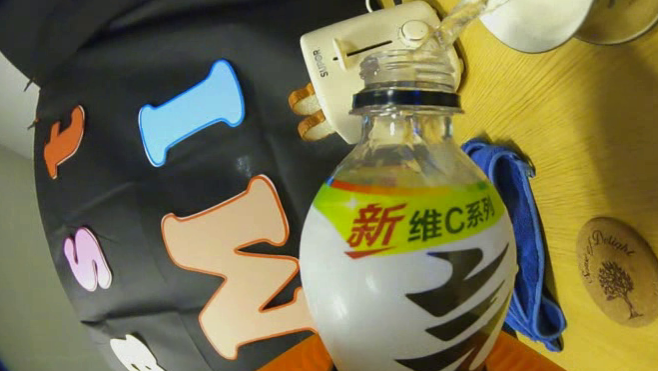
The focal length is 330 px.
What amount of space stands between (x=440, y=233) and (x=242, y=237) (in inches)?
28.08

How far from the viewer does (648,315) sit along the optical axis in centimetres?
13.0

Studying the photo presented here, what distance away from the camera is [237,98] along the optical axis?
0.705 metres

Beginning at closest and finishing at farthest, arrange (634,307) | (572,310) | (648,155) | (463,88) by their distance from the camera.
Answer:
(648,155), (634,307), (572,310), (463,88)

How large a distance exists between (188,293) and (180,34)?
2.472 ft

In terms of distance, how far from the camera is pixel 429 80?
8.3 cm

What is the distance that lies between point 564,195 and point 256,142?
0.619 metres

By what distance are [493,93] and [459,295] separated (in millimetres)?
320

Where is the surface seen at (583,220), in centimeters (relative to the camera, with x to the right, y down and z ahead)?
(21.6, 3.5, 21.0)

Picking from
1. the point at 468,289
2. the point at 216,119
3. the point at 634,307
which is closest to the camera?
the point at 468,289

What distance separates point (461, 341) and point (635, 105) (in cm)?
17.6

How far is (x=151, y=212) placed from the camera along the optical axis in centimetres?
74.6

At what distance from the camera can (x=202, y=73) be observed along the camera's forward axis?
2.313ft

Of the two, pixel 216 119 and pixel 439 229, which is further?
pixel 216 119

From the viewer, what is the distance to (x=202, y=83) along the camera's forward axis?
0.708m

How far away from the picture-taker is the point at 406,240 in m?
0.070

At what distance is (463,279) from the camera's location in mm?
67

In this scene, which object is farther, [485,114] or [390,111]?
[485,114]

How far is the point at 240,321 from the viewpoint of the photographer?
764 millimetres

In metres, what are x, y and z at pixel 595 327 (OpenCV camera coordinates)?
(0.267, 0.177, 0.217)

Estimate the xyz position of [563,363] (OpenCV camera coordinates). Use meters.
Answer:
(0.331, 0.317, 0.316)

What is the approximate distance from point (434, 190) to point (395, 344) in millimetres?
46

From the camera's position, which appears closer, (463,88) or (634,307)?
(634,307)
